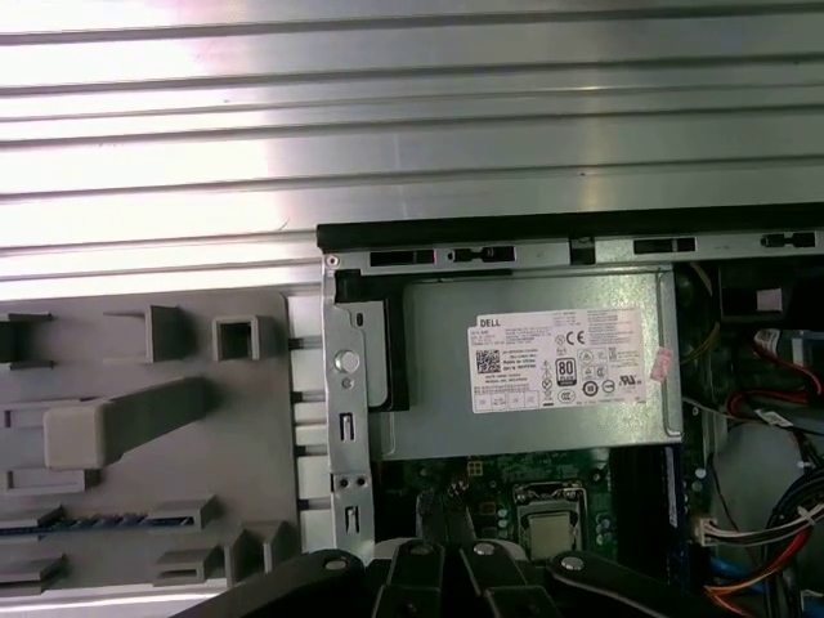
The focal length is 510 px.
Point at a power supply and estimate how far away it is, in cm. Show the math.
Pixel: (528, 367)
Endpoints: (365, 357), (675, 339)
Size in pixels = sqrt((675 - 365)**2 + (357 - 339)**2) = 311 px
True size ~ 13.6 cm
Distance = focal length * true size / size in pixels = 510 * 13.6 / 311 = 22.3 cm
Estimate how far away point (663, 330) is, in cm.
22.3
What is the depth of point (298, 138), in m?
0.380
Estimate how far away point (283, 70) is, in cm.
38.1
